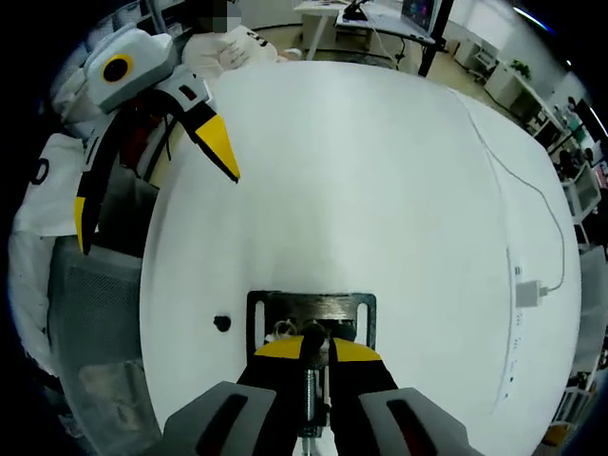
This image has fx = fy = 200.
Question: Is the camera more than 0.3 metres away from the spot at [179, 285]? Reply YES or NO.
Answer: NO

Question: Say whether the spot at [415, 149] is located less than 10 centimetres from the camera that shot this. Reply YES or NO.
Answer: NO

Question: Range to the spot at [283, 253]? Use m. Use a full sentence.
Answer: Seen from the camera, the spot at [283, 253] lies at a depth of 0.217 metres.

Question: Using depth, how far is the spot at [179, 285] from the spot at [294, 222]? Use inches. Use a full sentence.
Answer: A string stretched from the spot at [179, 285] to the spot at [294, 222] would measure 6.5 inches.

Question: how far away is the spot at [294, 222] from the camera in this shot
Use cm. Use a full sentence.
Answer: The spot at [294, 222] lies at roughly 22.6 centimetres from the camera.

